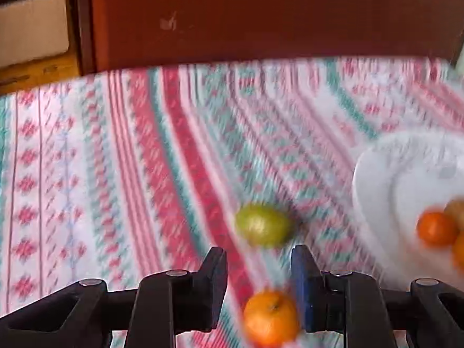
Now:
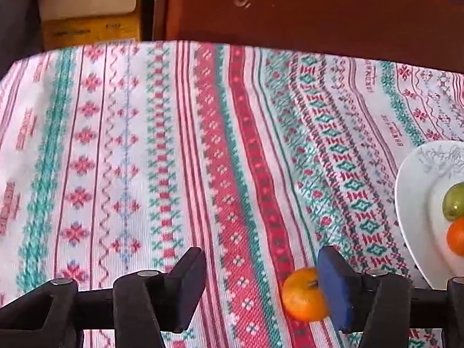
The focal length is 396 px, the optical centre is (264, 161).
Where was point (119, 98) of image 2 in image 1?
[56, 141]
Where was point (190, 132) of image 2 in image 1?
[130, 165]
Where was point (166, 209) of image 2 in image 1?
[112, 249]
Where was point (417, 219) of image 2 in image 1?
[381, 218]
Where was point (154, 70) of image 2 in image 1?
[88, 106]
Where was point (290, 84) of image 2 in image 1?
[231, 100]
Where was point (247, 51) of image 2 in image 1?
[181, 72]
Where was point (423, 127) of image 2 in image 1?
[376, 121]
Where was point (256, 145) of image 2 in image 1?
[200, 168]
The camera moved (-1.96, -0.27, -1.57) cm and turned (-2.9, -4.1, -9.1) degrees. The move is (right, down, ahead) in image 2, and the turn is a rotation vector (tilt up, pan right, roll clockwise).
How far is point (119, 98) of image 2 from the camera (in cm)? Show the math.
Match in image 1: (56, 141)
Lens distortion: too large to triangulate
Estimated depth ≈ 31.7 cm
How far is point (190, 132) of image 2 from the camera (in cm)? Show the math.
Match in image 1: (130, 165)
Lens distortion: too large to triangulate
Estimated depth ≈ 31.0 cm
